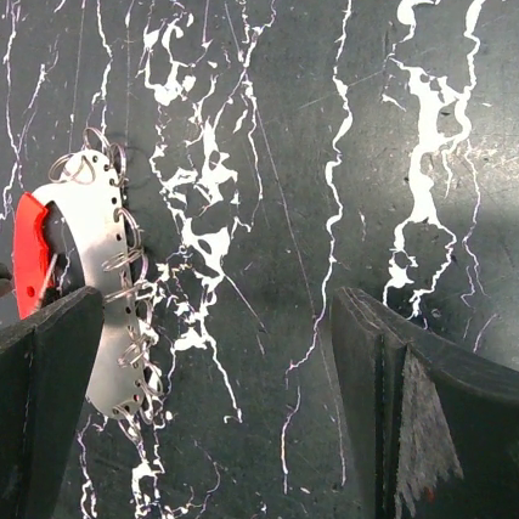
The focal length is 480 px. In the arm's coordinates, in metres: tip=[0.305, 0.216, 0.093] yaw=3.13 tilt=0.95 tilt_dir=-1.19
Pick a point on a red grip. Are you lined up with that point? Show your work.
Red grip: pixel (30, 249)
Spot straight below the gripper: (300, 273)
Offset right in the picture ≈ -0.166 m
Offset up in the picture ≈ 0.008 m
Picture right, in the arm's axes = (cos(yaw), sin(yaw)) = (cos(3.13), sin(3.13)) = (-1.000, 0.012)
Picture up, in the arm's axes = (-sin(yaw), cos(yaw)) = (-0.012, -1.000)
Move = offset right × picture right + offset up × picture up = -0.166 × (-1.000, 0.012) + 0.008 × (-0.012, -1.000) = (0.166, -0.010) m
New position = tip + move = (0.305, 0.216) + (0.166, -0.010) = (0.471, 0.206) m
Length of the move = √(0.166² + (-0.010)²) = 0.166 m
Lined up (within 0.02 m)? 0.166 ≥ 0.02, so no
